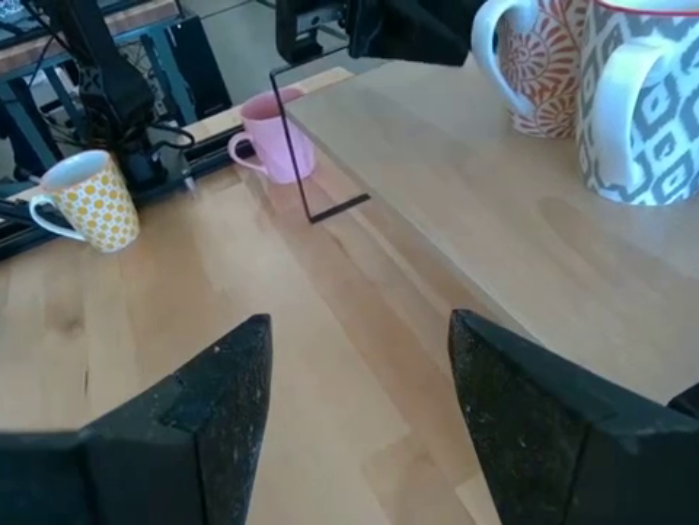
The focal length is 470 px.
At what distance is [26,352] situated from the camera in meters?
0.475

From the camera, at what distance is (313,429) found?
0.369 m

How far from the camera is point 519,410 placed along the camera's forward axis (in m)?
0.077

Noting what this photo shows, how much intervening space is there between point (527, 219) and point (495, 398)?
22.2cm

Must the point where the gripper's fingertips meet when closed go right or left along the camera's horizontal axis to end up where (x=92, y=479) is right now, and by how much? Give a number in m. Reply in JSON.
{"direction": "left", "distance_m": 0.023}

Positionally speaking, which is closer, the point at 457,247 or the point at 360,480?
the point at 457,247

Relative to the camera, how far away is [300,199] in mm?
599

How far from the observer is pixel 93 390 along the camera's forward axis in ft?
1.399

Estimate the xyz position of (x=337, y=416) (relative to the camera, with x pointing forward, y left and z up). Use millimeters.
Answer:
(373, 10, -121)

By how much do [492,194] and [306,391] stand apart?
0.702ft

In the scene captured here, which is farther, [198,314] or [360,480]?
[198,314]

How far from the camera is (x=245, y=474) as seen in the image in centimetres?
8.3

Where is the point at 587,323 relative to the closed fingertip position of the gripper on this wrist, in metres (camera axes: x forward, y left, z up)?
(0.118, -0.108, -0.009)

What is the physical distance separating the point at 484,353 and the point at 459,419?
0.293 m

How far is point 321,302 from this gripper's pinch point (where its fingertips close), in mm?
357

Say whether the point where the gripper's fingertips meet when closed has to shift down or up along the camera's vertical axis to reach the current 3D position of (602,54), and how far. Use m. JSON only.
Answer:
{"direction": "up", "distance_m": 0.124}

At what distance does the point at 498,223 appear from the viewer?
0.942 feet

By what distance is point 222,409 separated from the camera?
69mm

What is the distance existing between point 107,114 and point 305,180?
263mm

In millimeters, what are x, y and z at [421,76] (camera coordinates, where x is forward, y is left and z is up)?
(454, -67, 176)

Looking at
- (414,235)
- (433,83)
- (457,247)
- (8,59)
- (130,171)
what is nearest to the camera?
(457,247)

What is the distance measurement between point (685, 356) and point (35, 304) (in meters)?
0.605

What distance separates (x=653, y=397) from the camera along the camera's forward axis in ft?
0.651

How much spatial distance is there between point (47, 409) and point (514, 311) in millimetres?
419

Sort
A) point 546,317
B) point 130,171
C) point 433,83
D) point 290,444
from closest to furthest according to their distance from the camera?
point 546,317 → point 290,444 → point 433,83 → point 130,171

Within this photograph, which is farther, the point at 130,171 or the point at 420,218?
the point at 130,171

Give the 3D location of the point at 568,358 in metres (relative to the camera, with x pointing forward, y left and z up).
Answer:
(0.217, -0.096, -0.042)
